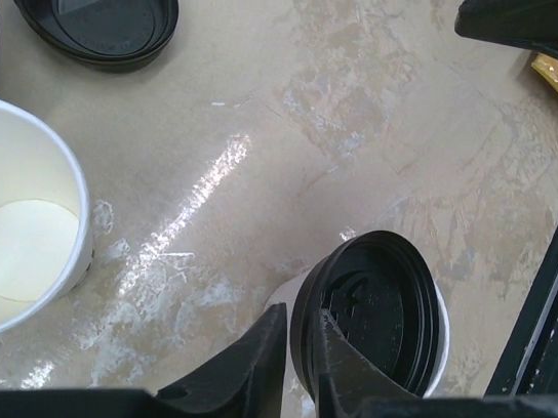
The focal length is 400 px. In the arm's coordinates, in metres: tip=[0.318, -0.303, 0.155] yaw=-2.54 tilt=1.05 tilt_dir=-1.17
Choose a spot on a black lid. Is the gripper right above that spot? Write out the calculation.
Black lid: pixel (108, 35)
Going straight down, the gripper lands at: (239, 317)
Gap right in the image ≈ -0.094 m
Gap up in the image ≈ 0.179 m
Image right, in the arm's axes = (cos(yaw), sin(yaw)) = (cos(-2.54), sin(-2.54)) = (-0.824, -0.566)
Image up, in the arm's axes = (-sin(yaw), cos(yaw)) = (0.566, -0.824)
Move = gap right × image right + gap up × image up = -0.094 × (-0.824, -0.566) + 0.179 × (0.566, -0.824) = (0.179, -0.094) m
New position = tip + move = (0.318, -0.303) + (0.179, -0.094) = (0.497, -0.397) m
Length of the move = √(0.179² + (-0.094)²) = 0.202 m
Lined up (within 0.02 m)? 0.202 ≥ 0.02, so no
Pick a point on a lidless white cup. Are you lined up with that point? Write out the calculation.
Lidless white cup: pixel (40, 248)
Going straight down, the gripper lands at: (239, 317)
Gap right in the image ≈ -0.121 m
Gap up in the image ≈ 0.041 m
Image right, in the arm's axes = (cos(yaw), sin(yaw)) = (cos(-2.54), sin(-2.54)) = (-0.824, -0.566)
Image up, in the arm's axes = (-sin(yaw), cos(yaw)) = (0.566, -0.824)
Move = gap right × image right + gap up × image up = -0.121 × (-0.824, -0.566) + 0.041 × (0.566, -0.824) = (0.123, 0.035) m
New position = tip + move = (0.318, -0.303) + (0.123, 0.035) = (0.441, -0.268) m
Length of the move = √(0.123² + 0.035²) = 0.128 m
Lined up (within 0.02 m)? 0.128 ≥ 0.02, so no
